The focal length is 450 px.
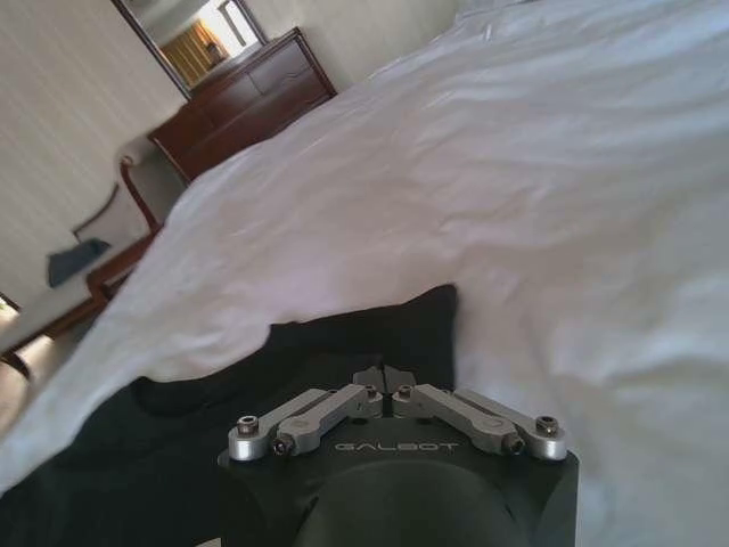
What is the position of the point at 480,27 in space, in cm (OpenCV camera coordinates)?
(27.8, -57.6, 101.9)

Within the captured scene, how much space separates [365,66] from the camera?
3129 millimetres

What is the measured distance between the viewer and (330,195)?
24.93 inches

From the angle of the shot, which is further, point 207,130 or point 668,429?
point 207,130

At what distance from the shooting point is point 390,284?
39.7 centimetres

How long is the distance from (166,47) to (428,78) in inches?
110.22

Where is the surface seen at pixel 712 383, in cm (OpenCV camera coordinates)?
(15.0, 4.5, 18.8)

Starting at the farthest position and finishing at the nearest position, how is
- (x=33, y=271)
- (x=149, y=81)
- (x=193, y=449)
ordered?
(x=33, y=271) > (x=149, y=81) > (x=193, y=449)

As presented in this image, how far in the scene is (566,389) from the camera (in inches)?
9.00

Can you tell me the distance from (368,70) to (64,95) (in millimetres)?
2114

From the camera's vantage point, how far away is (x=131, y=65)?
3008 millimetres

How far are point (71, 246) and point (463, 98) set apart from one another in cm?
383.6

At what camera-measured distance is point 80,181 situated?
10.976 ft

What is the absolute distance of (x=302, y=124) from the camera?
1.236 m

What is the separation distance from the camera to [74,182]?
3.342 meters

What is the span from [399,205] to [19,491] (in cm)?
48.5

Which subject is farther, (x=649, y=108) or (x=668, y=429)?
(x=649, y=108)

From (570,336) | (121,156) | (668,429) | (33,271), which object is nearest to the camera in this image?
(668,429)

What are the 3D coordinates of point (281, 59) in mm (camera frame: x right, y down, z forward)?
(-461, -1308, 2659)

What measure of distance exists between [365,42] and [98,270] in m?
2.360

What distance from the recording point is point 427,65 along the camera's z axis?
3.090ft

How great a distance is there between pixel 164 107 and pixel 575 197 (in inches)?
134.04

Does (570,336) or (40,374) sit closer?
(570,336)
